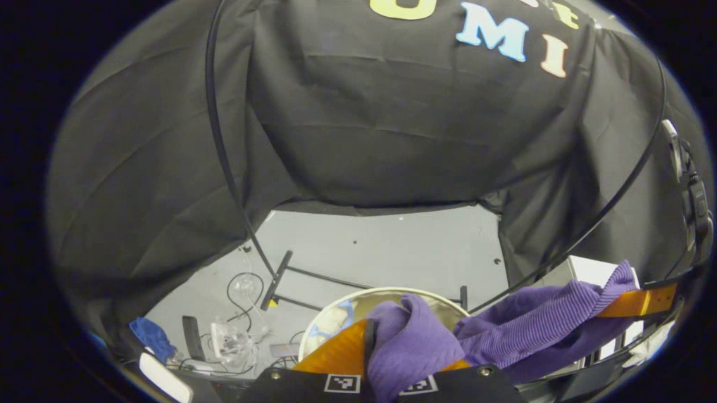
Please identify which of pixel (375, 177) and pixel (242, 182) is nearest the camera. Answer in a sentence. Pretty sure it's pixel (242, 182).
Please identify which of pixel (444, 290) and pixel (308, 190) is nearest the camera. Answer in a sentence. Pretty sure it's pixel (444, 290).
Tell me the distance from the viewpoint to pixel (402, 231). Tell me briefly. Roughly 1.116 m from the viewpoint.
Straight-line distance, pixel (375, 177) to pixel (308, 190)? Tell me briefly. Approximately 0.355 m.
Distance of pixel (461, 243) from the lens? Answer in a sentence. The depth is 1.100 m.
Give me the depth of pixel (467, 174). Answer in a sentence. Its depth is about 1.140 m.
